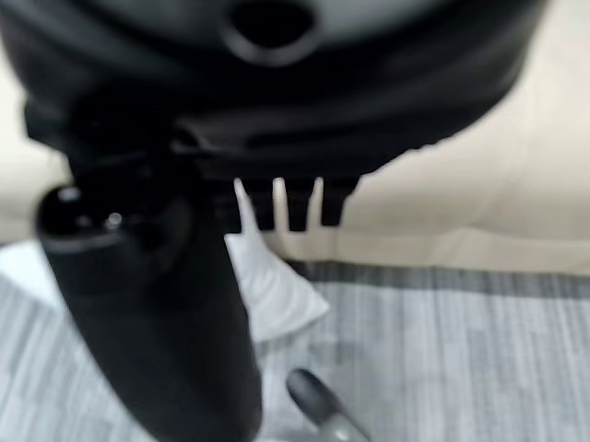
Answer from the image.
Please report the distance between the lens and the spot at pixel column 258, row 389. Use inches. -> Depth: 4.0 inches.
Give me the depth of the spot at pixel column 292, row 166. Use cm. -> I'd estimate 6.6 centimeters.
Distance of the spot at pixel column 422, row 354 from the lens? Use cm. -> Its depth is about 60.0 centimeters.
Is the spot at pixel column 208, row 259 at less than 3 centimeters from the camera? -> No.
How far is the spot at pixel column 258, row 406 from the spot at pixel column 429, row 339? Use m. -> 0.618 meters or so.
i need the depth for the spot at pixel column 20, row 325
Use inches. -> Maybe 31.7 inches.
